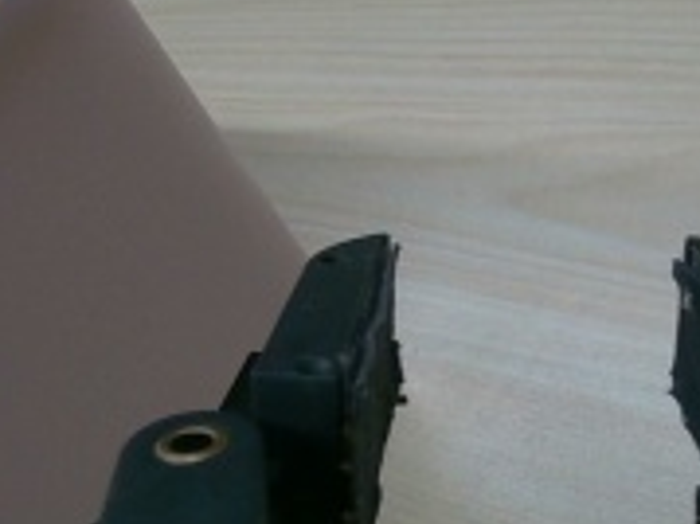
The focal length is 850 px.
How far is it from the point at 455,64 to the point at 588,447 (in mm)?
146

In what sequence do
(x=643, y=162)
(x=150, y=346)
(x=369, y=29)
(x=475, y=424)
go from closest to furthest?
(x=150, y=346) < (x=475, y=424) < (x=643, y=162) < (x=369, y=29)

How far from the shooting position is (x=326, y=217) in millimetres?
258

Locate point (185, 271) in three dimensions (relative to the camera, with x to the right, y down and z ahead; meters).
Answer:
(-0.029, 0.002, 0.157)

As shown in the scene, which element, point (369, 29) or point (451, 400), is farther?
point (369, 29)

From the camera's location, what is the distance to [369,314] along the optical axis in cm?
8.6

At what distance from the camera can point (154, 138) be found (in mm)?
146

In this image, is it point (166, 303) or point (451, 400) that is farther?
point (451, 400)

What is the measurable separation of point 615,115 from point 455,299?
73 mm

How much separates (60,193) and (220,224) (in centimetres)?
3.6

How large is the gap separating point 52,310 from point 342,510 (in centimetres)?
7.5

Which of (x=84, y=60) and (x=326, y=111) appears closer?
(x=84, y=60)

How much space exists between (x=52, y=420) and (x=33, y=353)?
0.040 feet

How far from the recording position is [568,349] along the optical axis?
19.6 cm

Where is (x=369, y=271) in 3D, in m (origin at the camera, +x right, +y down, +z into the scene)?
(0.002, 0.001, 0.095)

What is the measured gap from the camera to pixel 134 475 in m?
0.070

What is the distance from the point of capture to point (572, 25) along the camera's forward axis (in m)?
0.267

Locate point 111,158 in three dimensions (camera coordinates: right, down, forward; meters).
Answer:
(-0.037, -0.016, 0.139)

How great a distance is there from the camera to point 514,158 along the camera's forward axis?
242 mm

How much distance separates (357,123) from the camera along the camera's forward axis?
0.280 meters

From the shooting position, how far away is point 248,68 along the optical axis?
12.82 inches

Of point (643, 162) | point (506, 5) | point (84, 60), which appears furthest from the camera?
point (506, 5)

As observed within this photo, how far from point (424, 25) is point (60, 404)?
0.669 ft
